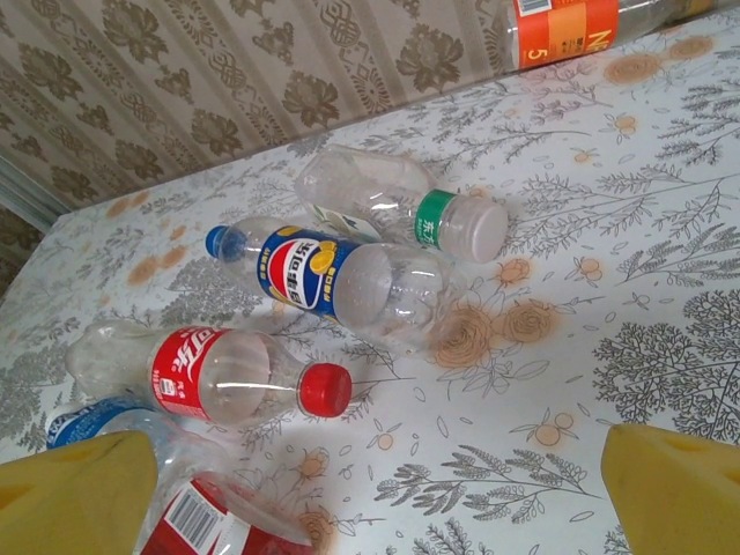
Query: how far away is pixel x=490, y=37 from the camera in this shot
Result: Estimated at 429 millimeters.
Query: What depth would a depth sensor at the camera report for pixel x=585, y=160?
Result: Its depth is about 323 millimeters.
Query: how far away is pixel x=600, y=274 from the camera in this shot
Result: 267 millimeters or so.
